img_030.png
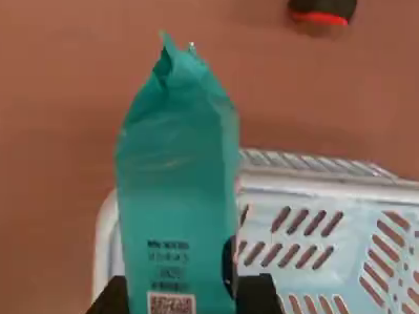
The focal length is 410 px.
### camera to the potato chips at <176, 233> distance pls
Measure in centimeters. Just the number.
10.2

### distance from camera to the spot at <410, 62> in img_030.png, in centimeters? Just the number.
42.6

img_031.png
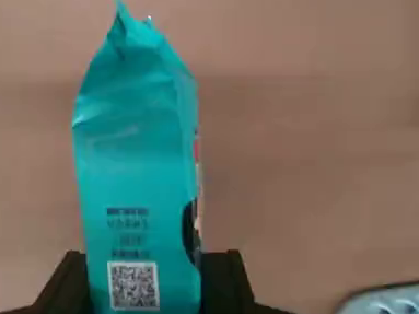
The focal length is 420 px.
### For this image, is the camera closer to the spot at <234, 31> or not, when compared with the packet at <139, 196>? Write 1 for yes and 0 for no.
0

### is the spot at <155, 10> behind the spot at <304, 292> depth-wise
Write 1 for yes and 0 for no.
0

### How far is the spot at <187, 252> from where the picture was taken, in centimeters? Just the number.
10.6

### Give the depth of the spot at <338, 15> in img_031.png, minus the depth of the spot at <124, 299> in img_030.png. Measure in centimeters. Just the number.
15.3

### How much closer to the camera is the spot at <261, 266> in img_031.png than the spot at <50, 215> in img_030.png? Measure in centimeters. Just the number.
12.6

